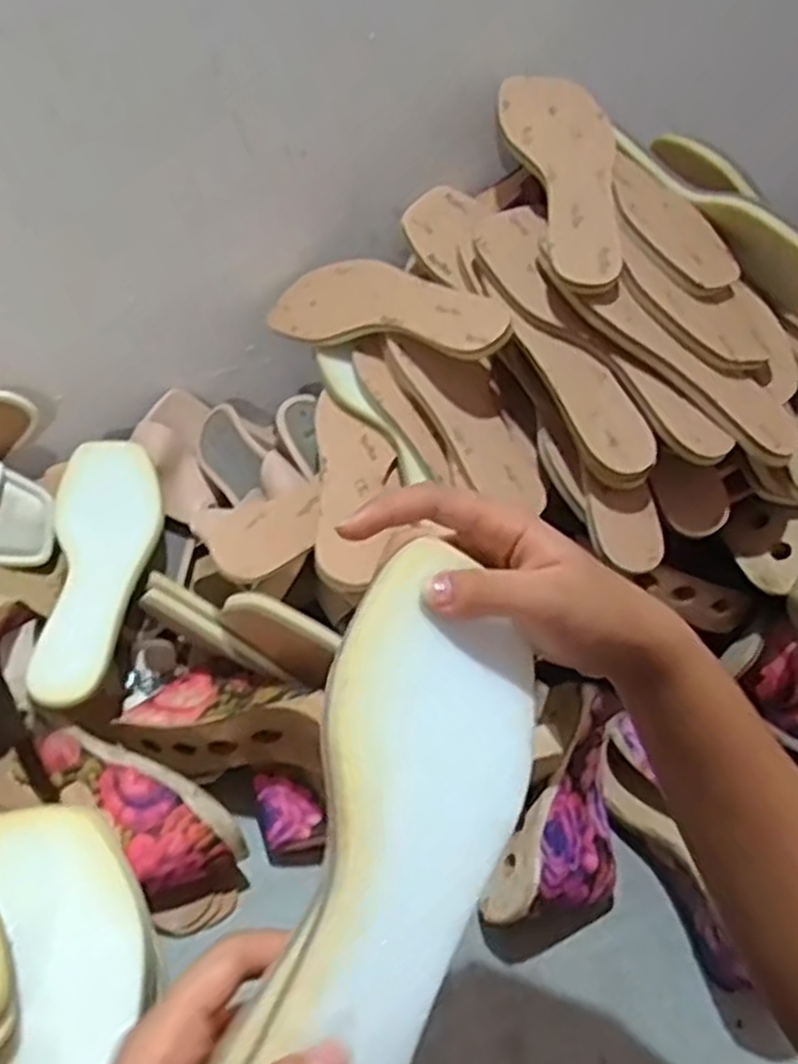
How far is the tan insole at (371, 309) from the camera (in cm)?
66.2
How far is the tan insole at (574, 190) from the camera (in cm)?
63.3
